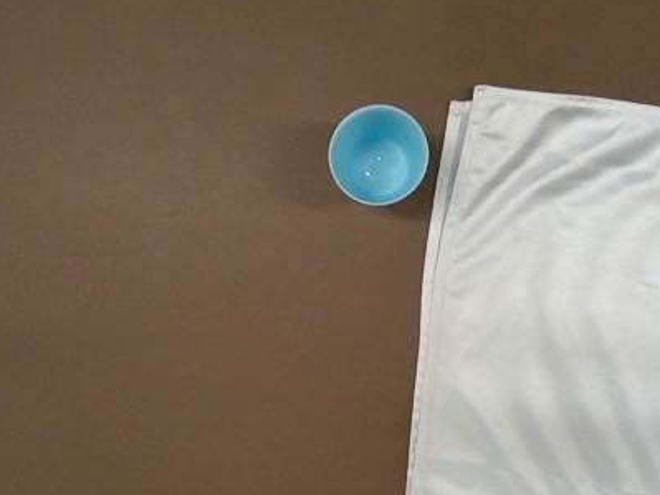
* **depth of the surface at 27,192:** 60 cm
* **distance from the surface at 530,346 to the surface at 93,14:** 49 cm
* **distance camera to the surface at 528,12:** 57 cm
